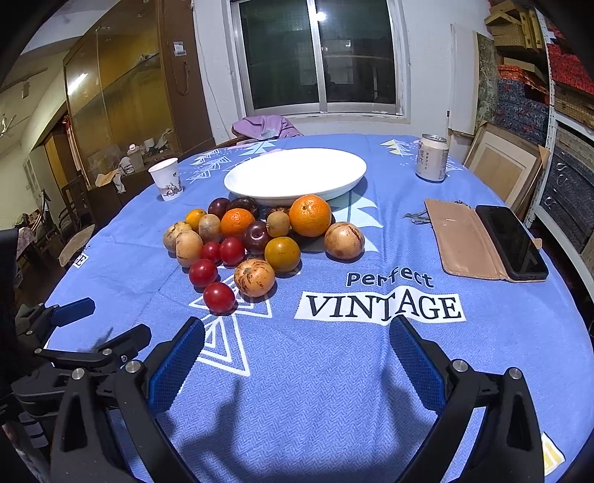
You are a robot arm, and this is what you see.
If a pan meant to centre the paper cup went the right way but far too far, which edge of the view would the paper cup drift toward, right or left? right
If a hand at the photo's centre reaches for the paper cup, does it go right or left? left
